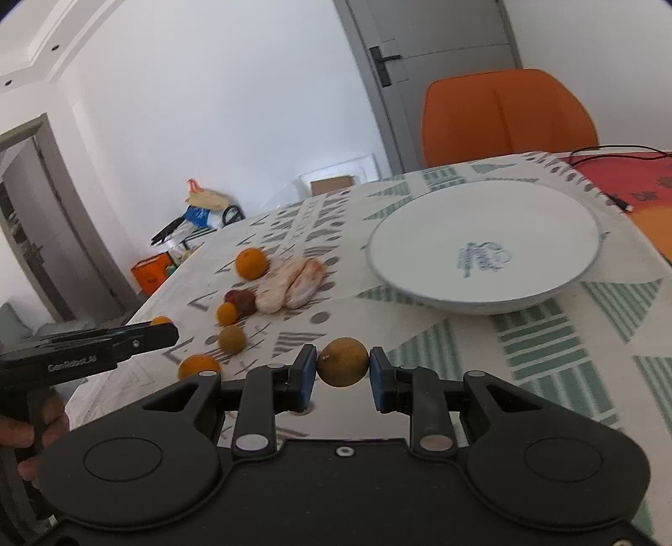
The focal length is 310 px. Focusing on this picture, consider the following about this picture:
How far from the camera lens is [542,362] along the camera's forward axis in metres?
0.163

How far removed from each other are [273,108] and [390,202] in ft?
4.928

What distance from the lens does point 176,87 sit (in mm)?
1515

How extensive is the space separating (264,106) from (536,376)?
1847mm

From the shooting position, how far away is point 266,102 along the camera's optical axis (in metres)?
1.552

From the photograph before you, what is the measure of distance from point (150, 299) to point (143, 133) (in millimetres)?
1959

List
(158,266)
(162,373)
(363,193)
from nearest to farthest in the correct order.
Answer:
(162,373) < (363,193) < (158,266)

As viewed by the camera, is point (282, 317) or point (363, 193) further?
point (363, 193)

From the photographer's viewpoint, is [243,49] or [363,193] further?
[243,49]

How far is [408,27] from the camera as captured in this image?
1204mm

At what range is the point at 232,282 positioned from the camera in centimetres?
39.3

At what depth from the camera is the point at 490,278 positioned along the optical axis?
0.238 metres

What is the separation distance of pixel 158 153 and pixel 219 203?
2.134 ft

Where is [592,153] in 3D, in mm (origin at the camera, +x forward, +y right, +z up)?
(408, 454, 229)

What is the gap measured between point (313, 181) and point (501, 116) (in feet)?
4.183

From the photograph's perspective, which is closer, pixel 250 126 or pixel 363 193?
pixel 363 193

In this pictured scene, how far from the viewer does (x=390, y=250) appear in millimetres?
281

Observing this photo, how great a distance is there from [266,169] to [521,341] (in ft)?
6.074

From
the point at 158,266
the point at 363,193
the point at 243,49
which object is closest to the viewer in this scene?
the point at 363,193

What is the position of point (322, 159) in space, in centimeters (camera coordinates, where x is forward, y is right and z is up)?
(171.9, -13.2, 68.7)

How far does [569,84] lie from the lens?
0.827m

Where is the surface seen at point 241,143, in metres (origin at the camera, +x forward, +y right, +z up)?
(1.707, -0.630, 0.822)

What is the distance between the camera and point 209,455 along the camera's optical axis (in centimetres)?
4.9
